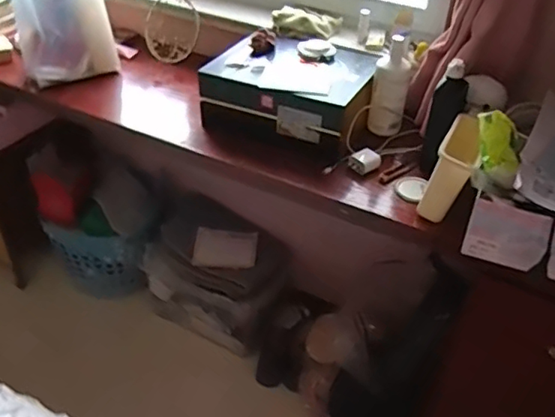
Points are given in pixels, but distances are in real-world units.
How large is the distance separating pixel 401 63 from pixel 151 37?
69.9 centimetres

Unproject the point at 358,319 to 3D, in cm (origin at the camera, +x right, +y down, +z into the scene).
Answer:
(17.7, 24.3, 125.5)

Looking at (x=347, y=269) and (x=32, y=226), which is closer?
(x=347, y=269)

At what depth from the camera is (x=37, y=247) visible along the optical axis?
1.764 meters

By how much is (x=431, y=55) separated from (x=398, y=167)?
22.9cm

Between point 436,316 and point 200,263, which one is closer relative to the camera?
point 436,316

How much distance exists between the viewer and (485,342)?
1225 millimetres

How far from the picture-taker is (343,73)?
1165 millimetres

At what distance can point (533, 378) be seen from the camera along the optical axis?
116.8 cm

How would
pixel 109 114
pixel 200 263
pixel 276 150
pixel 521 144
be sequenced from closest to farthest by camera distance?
1. pixel 521 144
2. pixel 276 150
3. pixel 109 114
4. pixel 200 263

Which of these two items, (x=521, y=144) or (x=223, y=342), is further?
(x=223, y=342)

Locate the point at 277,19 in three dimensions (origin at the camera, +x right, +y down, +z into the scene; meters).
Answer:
(-0.001, -0.422, 1.273)

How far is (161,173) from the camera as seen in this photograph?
5.661ft

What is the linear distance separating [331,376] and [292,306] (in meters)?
0.266

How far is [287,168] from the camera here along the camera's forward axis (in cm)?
112.5

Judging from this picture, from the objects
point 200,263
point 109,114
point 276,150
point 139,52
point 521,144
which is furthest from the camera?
point 200,263

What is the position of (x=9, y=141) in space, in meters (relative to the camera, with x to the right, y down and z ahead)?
(-0.715, -0.179, 1.525)

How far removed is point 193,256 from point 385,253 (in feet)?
1.823

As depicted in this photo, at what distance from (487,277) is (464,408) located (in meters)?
0.315

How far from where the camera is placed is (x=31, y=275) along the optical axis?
1817 millimetres

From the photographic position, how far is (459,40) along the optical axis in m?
1.003

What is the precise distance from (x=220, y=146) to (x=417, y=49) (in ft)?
1.483

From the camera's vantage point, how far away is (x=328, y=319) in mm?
1413
